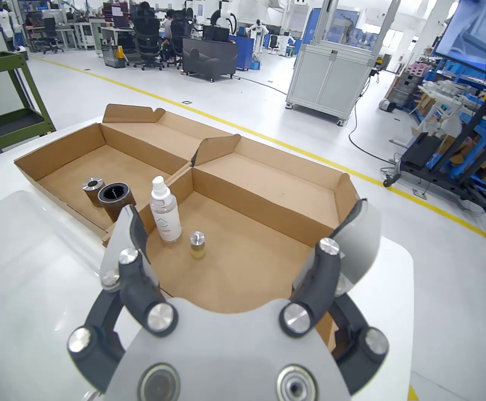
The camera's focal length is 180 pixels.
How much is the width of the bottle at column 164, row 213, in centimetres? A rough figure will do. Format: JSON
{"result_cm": 4}

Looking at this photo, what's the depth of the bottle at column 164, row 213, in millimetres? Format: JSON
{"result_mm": 278}

